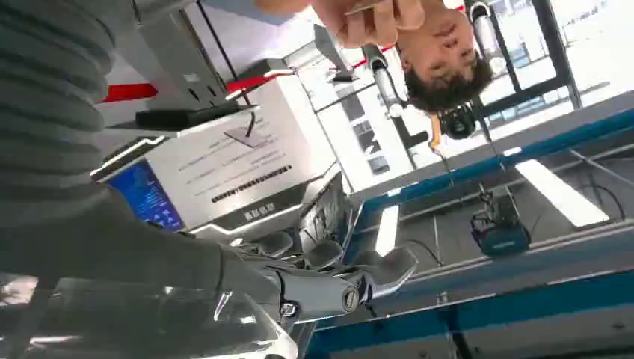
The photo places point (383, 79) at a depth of 1.9 m.
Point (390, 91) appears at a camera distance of 1.9 m.
